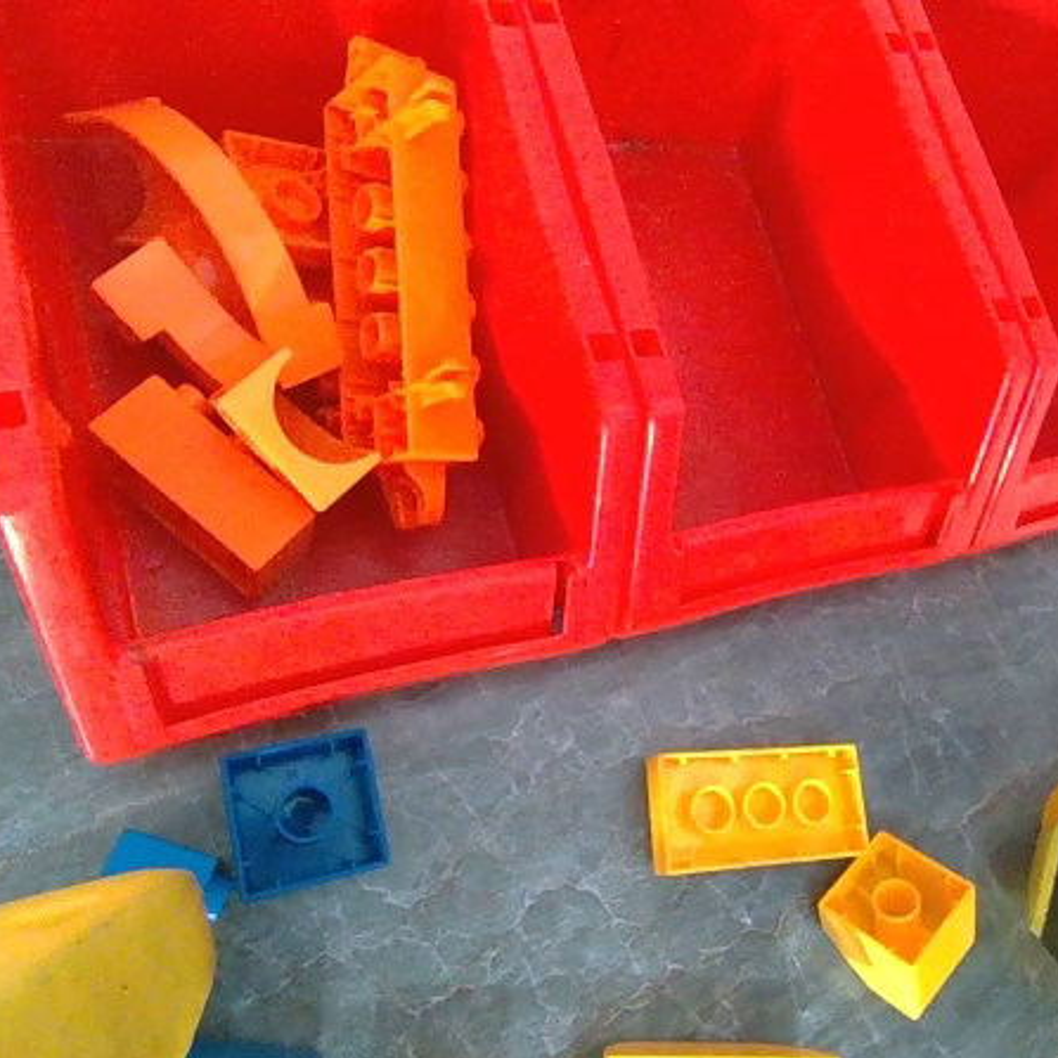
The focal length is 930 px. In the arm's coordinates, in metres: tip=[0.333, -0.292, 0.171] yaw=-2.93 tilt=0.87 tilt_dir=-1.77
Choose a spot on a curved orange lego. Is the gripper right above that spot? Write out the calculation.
Curved orange lego: pixel (202, 207)
Where the gripper would land: (398, 896)
Offset right in the image ≈ -0.063 m
Offset up in the image ≈ 0.146 m
Image right, in the arm's axes = (cos(yaw), sin(yaw)) = (cos(-2.93), sin(-2.93)) = (-0.978, -0.210)
Image up, in the arm's axes = (-sin(yaw), cos(yaw)) = (0.210, -0.978)
Move = offset right × image right + offset up × image up = -0.063 × (-0.978, -0.210) + 0.146 × (0.210, -0.978) = (0.092, -0.130) m
Goal = tip + move = (0.333, -0.292) + (0.092, -0.130) = (0.425, -0.422) m
Length of the move = √(0.092² + (-0.130)²) = 0.159 m
Lined up (within 0.02 m)? 0.159 ≥ 0.02, so no
